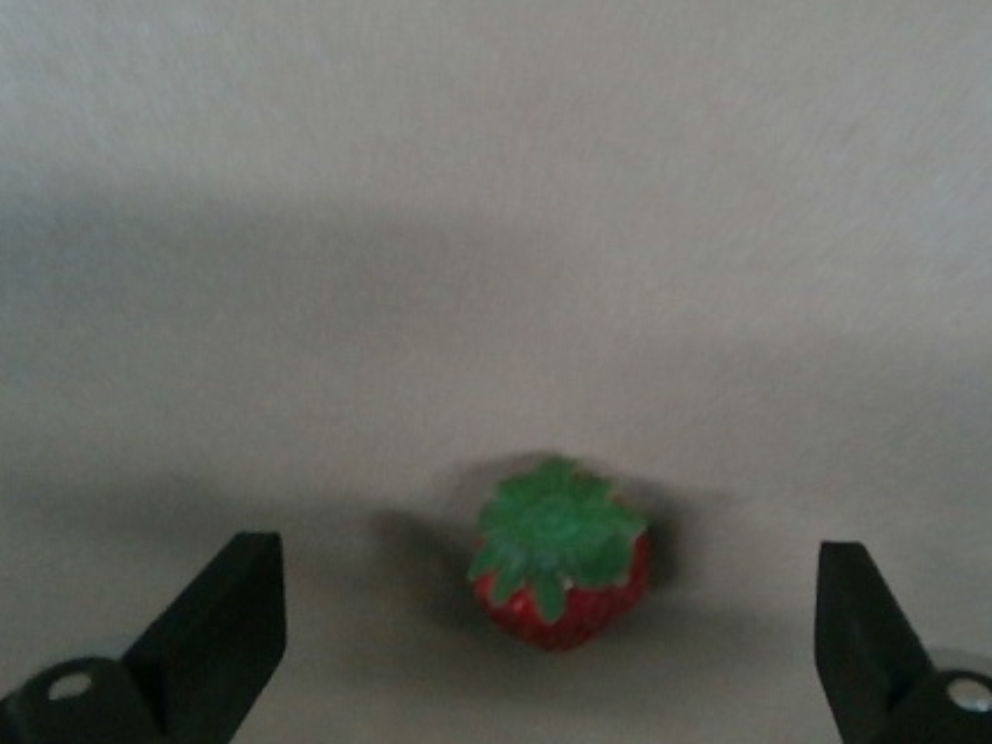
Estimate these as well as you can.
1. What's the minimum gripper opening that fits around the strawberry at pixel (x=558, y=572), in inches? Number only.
1.2
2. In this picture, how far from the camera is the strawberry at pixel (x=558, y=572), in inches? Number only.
6.2
